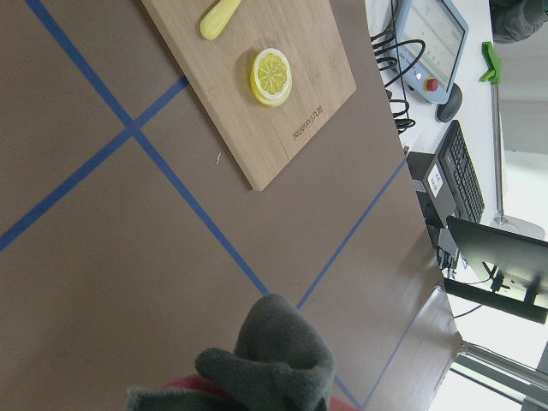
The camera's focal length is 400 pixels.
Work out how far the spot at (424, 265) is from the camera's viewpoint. 0.959 m
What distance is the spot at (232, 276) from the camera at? 0.541 m
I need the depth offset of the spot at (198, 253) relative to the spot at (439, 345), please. -0.649 m
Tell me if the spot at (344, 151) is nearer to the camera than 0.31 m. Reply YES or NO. NO
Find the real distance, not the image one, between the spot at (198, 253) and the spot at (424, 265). 0.656 m
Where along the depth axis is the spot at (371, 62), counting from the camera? 0.653 m
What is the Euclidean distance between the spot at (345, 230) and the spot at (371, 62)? 0.285 m
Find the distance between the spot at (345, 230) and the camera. 0.703 m
